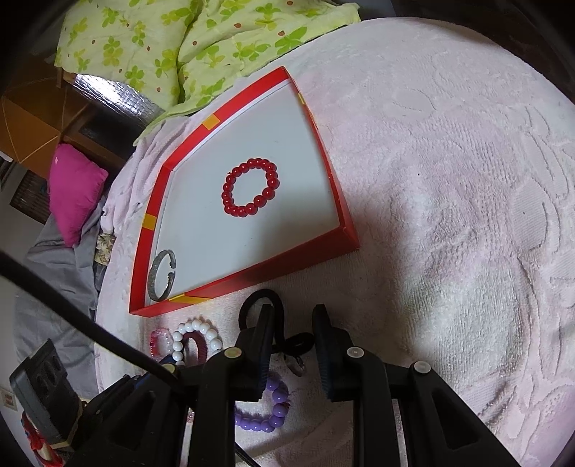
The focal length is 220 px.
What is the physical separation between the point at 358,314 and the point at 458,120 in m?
0.166

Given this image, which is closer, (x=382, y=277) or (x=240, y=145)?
(x=382, y=277)

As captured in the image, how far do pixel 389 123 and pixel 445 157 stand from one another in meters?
0.057

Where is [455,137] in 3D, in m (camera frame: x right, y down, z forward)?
(0.120, -0.085, 0.112)

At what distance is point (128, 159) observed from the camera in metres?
0.736

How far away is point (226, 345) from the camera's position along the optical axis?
0.153 metres

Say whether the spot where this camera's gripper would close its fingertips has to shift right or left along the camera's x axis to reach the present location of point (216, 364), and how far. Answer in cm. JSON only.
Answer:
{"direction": "left", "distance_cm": 2.9}

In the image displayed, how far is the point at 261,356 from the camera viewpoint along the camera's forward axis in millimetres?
82

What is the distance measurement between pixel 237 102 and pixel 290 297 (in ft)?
0.928

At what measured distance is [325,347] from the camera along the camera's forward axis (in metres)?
0.084

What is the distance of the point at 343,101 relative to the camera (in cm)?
17.8

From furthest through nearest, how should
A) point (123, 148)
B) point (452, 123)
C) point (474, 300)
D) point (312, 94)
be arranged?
1. point (123, 148)
2. point (312, 94)
3. point (452, 123)
4. point (474, 300)

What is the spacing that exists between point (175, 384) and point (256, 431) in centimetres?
9.8

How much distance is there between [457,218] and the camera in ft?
0.329

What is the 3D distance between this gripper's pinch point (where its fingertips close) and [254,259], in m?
0.054

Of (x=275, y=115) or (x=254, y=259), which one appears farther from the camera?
(x=275, y=115)

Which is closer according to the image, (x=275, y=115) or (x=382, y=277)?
(x=382, y=277)

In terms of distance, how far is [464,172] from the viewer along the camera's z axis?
0.103 metres

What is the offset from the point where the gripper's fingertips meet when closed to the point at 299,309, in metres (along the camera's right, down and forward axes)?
(0.004, -0.002, 0.004)

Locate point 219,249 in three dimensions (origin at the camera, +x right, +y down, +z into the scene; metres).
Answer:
(-0.064, -0.003, 0.187)

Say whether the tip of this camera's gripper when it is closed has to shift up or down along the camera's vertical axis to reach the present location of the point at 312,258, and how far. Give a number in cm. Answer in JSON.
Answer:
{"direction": "up", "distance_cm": 3.4}

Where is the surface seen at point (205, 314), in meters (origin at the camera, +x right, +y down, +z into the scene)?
(-0.074, 0.053, 0.176)

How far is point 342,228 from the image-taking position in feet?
0.338

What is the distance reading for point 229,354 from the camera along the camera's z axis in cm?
7.8

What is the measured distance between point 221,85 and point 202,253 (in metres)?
0.507

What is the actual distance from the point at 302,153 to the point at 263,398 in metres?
0.189

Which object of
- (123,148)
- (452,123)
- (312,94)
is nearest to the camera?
(452,123)
